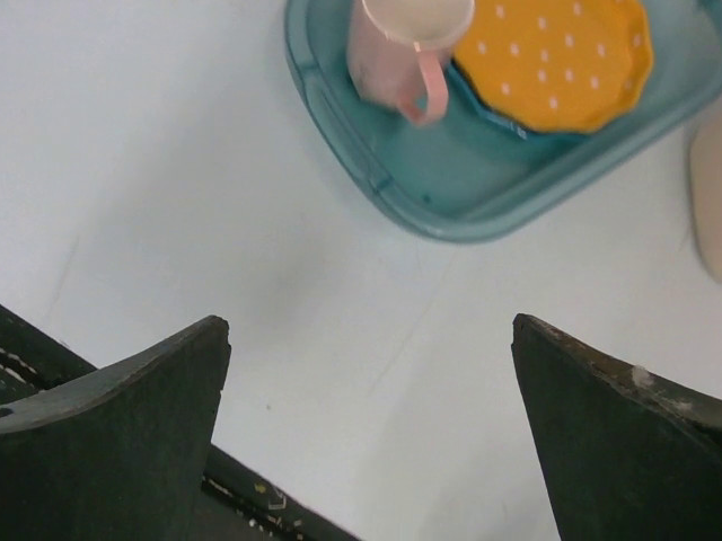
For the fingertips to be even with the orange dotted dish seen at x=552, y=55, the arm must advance 35.0 cm.
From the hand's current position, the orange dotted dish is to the right.
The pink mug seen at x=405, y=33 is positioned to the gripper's right.
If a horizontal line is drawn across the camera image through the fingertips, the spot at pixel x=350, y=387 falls below it.
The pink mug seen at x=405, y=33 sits 33.0 cm from the camera.
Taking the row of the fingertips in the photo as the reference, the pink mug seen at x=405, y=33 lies above it.
